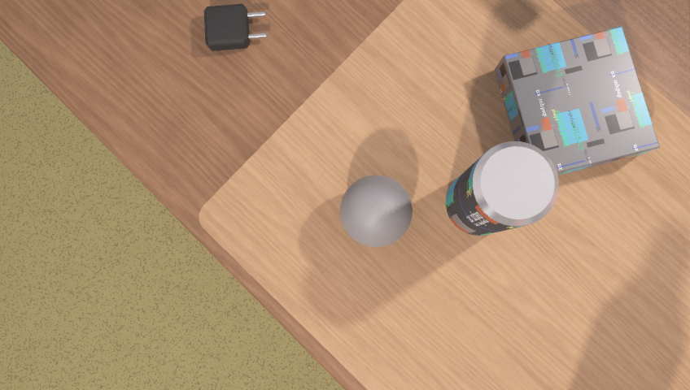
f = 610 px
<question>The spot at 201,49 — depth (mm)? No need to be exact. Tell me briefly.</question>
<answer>Roughly 528 millimeters.</answer>
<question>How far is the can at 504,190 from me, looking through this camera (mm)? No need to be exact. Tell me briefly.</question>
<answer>Estimated at 372 millimeters.</answer>
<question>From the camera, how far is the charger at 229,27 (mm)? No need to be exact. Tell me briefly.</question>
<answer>510 millimeters, roughly.</answer>
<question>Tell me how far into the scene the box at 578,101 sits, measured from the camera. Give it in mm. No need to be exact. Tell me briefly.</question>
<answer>Close to 475 millimeters.</answer>
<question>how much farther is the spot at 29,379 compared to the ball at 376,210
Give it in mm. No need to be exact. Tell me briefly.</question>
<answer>Something like 872 millimeters.</answer>
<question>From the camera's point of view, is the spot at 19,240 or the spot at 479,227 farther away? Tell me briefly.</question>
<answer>Farther: the spot at 19,240</answer>
